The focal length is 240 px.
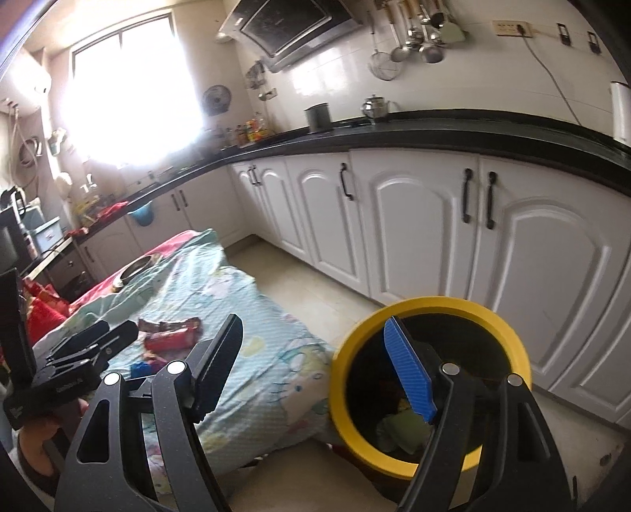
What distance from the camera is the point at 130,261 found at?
1.35m

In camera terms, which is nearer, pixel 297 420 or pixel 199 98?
pixel 297 420

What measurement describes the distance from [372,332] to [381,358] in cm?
6.5

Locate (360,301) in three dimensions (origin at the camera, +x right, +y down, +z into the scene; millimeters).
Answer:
(228, 210, 1152)

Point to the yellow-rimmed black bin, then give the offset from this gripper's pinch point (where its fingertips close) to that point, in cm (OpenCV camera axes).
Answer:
(417,310), offset (16.4, 4.7, 22.4)

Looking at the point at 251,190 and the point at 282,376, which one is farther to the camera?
the point at 251,190

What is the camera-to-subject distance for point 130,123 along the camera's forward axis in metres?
1.45

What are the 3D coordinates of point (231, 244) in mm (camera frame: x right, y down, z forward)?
(-649, -113, 1833)

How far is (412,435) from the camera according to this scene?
31.2 cm

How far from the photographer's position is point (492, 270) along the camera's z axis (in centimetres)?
47.0

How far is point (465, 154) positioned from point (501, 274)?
29.3 centimetres

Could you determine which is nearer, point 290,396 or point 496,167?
point 290,396

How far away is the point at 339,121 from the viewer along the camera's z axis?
50.36 inches

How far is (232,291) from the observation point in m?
0.41

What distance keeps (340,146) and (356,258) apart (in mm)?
430

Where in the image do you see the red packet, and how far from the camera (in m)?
[170,340], 0.302 m

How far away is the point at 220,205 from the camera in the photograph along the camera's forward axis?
167.5 centimetres

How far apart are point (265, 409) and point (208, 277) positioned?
0.33 metres

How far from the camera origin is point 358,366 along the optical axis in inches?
12.86
